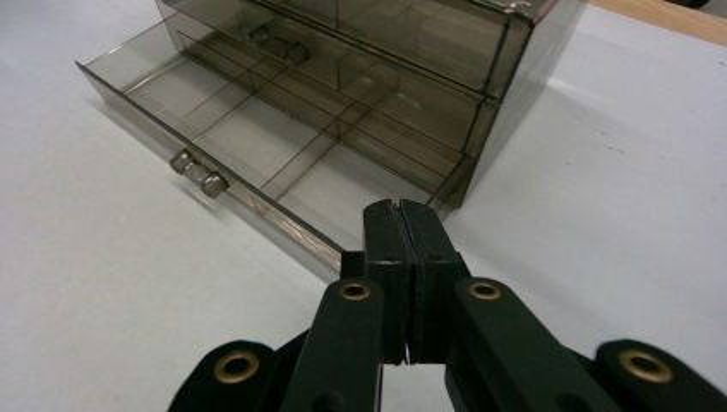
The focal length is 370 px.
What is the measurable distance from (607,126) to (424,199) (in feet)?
0.445

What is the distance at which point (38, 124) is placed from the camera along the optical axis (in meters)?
0.234

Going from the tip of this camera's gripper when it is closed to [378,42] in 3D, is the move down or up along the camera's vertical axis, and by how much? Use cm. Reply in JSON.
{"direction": "up", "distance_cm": 7.6}

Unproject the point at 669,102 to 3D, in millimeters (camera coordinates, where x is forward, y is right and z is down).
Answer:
(249, 207, -70)

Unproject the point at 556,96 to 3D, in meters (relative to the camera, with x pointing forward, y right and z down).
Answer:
(0.252, 0.131, -0.074)

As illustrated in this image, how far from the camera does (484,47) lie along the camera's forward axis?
130 mm

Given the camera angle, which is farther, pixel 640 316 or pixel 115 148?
pixel 115 148

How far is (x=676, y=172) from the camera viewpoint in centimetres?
21.4

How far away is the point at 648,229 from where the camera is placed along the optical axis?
192mm

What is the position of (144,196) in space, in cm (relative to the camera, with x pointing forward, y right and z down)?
(20.3, -11.9, -0.5)

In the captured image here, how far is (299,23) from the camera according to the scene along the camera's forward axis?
178 millimetres

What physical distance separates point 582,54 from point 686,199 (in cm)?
13.6

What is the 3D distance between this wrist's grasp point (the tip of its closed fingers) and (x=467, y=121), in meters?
0.070

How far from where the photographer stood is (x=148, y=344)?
158 mm

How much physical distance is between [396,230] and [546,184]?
0.154 metres

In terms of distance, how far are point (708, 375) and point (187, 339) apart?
0.716 ft

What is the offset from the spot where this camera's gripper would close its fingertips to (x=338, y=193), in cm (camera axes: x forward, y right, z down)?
(9.2, -2.2, -1.3)

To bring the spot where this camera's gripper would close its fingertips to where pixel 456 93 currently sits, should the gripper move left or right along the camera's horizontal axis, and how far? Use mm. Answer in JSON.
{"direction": "right", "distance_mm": 29}

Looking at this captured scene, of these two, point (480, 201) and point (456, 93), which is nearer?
point (456, 93)

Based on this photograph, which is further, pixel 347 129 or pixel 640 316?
pixel 347 129

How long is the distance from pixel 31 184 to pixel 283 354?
0.750 feet

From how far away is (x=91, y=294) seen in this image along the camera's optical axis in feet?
0.561

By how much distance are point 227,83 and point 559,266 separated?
9.20 inches

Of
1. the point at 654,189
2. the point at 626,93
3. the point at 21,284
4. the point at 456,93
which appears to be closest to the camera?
the point at 456,93

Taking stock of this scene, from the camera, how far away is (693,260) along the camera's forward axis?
182 millimetres

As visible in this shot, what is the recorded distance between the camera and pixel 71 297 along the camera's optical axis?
0.558 feet

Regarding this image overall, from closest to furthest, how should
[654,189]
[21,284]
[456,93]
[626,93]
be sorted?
[456,93], [21,284], [654,189], [626,93]
